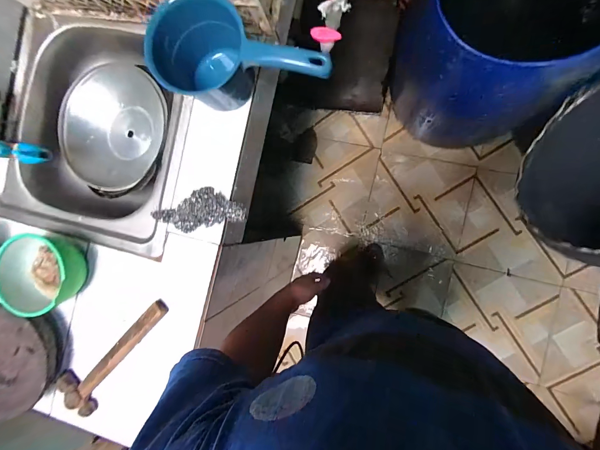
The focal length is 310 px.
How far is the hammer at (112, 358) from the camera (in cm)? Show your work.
Edge pixels: (165, 304), (64, 406)
True size across the line of sight ≈ 25.4 cm
Apparent size = sqrt((165 - 64)^2 + (406 - 304)^2) = 144 px
Distance from the camera = focal length * true size / apparent size = 310 * 25.4 / 144 = 54.7 cm
